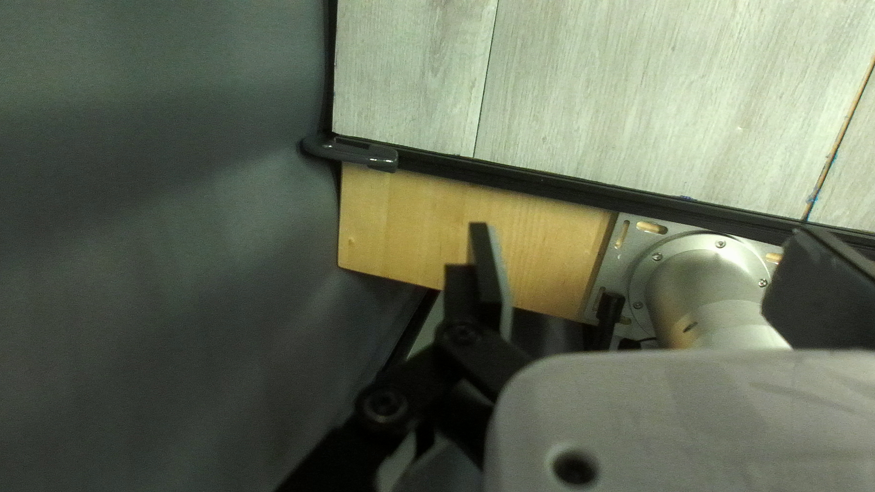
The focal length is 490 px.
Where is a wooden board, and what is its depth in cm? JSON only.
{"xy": [408, 211], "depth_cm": 54.6}
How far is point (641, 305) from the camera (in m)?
0.509
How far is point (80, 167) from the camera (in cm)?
29.3
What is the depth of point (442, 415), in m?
0.104
